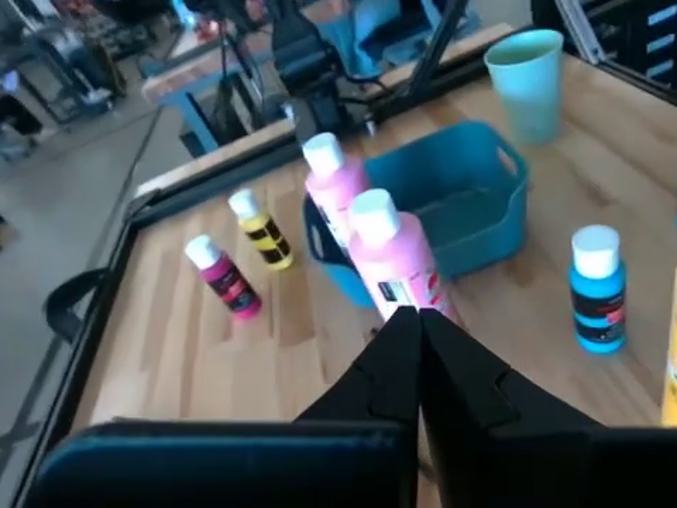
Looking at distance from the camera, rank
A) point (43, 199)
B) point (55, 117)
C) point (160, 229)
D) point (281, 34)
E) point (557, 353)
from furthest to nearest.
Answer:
point (55, 117) > point (43, 199) > point (160, 229) > point (281, 34) > point (557, 353)

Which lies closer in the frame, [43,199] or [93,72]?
[43,199]

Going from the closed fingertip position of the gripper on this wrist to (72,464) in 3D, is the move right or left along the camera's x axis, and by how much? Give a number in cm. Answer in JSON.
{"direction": "left", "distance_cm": 4.0}

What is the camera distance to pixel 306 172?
69.6 centimetres

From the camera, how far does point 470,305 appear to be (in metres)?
0.393

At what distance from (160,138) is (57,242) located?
1.283 m

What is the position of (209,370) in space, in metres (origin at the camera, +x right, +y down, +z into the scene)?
(-0.128, 0.117, 0.468)

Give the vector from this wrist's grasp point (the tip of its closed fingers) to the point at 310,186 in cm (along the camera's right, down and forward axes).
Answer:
(-4.1, -7.3, 26.0)

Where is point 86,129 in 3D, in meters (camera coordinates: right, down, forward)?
(-2.828, -1.410, 5.394)

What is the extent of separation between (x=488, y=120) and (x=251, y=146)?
1.453 ft

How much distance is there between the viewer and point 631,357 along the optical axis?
11.84 inches

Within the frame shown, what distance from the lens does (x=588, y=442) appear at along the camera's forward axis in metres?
0.035

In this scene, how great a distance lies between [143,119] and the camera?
4840 mm

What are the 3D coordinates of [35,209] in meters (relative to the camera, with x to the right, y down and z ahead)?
(-2.480, -0.366, 3.960)

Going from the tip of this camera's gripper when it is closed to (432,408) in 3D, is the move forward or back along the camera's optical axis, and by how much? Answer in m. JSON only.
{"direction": "back", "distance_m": 0.023}

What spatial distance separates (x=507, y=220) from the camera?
373 millimetres

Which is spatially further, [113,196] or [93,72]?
[93,72]

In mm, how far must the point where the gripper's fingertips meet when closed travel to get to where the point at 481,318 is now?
291

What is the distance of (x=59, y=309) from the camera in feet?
2.053

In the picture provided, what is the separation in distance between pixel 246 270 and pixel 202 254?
0.396ft

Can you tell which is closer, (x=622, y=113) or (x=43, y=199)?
(x=622, y=113)

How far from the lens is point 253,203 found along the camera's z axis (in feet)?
1.616

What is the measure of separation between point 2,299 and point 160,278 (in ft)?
9.669

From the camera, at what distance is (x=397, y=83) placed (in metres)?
0.768

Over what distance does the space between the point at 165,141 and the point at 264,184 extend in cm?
365.3

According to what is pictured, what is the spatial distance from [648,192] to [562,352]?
194 mm

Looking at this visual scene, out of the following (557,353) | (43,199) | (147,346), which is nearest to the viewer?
(557,353)
